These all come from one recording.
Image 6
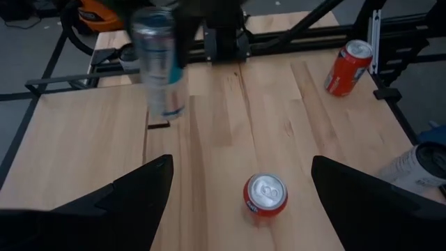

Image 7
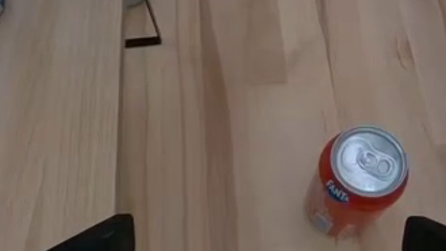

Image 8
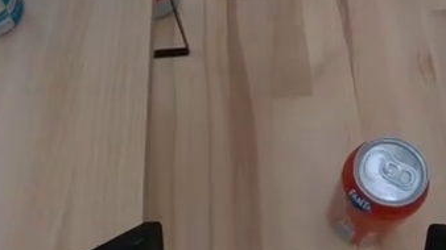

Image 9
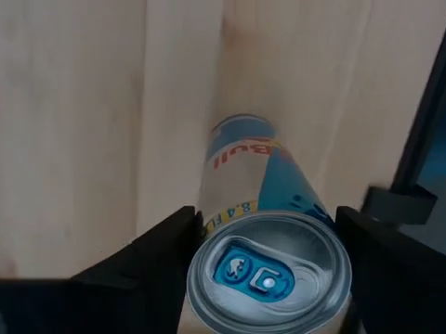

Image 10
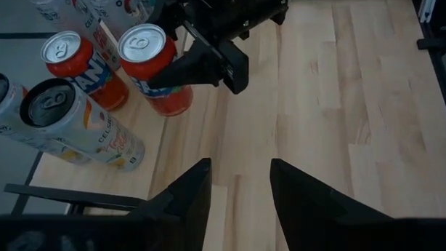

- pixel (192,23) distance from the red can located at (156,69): 79 mm.
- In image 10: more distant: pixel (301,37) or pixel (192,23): Pixel (301,37).
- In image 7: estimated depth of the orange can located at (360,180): 304 mm.
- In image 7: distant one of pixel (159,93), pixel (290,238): Pixel (159,93).
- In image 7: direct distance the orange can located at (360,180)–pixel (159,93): 257 mm.
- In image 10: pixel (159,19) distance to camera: 287 mm.
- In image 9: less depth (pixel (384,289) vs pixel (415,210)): Pixel (384,289).
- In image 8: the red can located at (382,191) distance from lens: 296 mm.
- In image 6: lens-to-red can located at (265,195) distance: 319 mm.
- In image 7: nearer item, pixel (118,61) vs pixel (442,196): Pixel (118,61).
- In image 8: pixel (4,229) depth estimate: 291 mm.
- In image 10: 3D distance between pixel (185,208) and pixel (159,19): 280 mm.
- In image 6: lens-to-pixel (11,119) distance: 1654 mm.
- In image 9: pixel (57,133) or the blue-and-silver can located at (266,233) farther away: Pixel (57,133).
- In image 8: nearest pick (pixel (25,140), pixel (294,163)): Pixel (25,140).
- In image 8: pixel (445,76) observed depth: 466 mm.
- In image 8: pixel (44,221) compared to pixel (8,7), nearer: Pixel (44,221).
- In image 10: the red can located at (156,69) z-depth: 253 mm.
